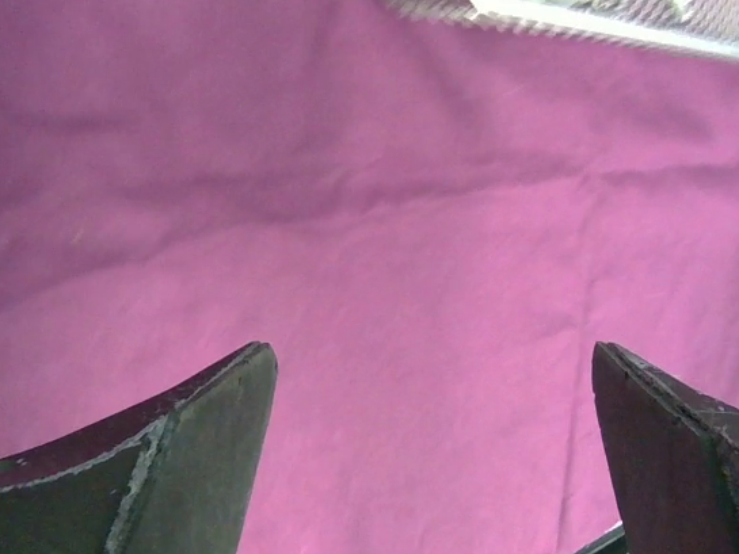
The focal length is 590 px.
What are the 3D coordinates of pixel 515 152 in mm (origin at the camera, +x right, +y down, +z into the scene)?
(76, -64, 295)

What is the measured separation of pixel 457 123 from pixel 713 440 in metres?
0.216

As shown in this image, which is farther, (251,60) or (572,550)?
(572,550)

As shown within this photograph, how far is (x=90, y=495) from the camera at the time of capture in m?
0.074

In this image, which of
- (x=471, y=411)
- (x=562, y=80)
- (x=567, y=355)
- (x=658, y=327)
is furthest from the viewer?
(x=658, y=327)

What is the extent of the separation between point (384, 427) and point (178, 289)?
0.130 metres

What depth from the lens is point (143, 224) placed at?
0.715 feet

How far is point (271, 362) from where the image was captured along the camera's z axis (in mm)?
153

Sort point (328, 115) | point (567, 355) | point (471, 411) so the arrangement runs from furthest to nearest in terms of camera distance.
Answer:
point (567, 355), point (471, 411), point (328, 115)

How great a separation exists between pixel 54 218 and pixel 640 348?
367 millimetres

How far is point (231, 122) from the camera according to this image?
0.223 metres

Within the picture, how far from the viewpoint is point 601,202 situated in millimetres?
340

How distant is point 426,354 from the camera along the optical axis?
0.303 m

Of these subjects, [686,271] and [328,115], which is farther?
[686,271]

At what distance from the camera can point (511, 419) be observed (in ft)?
1.154

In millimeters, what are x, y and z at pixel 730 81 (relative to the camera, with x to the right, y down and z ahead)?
(246, -134, 374)

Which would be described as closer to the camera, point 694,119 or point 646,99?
point 646,99

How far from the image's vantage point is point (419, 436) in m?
0.317

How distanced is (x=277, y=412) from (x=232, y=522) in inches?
5.77

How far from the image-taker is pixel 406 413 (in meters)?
0.307

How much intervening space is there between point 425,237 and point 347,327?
0.185ft

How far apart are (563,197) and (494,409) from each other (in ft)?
0.428

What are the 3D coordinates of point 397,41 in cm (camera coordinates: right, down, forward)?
(1.2, -10.0, 24.7)
